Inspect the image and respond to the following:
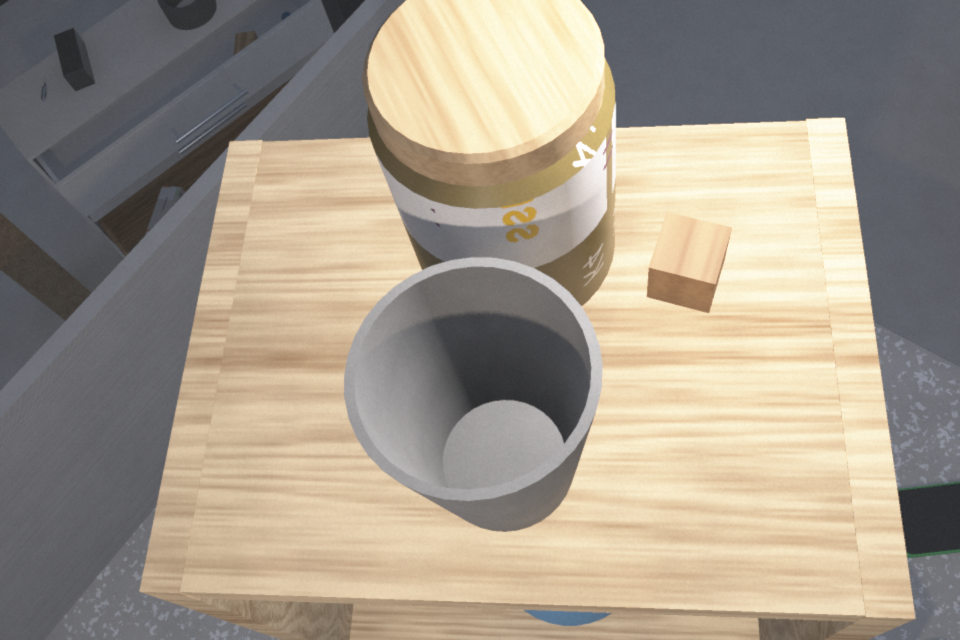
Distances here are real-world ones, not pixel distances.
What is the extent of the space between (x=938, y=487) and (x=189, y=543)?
86.8 centimetres

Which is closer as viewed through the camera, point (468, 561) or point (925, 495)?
point (468, 561)

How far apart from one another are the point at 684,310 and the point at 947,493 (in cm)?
76.5

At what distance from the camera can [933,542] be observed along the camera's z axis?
37.02 inches

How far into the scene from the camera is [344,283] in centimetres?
36.6

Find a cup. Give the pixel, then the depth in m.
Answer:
(477, 389), 0.322 m

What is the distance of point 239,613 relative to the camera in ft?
1.223

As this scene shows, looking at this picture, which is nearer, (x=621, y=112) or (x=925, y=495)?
(x=925, y=495)

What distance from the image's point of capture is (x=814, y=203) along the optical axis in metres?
0.353

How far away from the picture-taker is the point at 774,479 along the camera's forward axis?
0.311m

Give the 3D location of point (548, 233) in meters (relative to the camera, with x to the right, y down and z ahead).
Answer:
(0.021, -0.027, 0.283)

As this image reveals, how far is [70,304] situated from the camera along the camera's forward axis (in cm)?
202.2

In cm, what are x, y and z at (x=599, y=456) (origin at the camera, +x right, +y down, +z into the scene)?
(4.2, 4.8, 32.2)

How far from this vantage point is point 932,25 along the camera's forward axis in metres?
2.254

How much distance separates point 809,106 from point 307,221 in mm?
2069

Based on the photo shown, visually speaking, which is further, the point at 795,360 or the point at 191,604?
the point at 191,604

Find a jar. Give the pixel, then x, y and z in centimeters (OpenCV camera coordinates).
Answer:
(498, 133), at (0.5, -5.1, 25.0)

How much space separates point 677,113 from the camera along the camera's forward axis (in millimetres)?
2243

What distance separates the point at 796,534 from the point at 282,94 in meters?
0.744
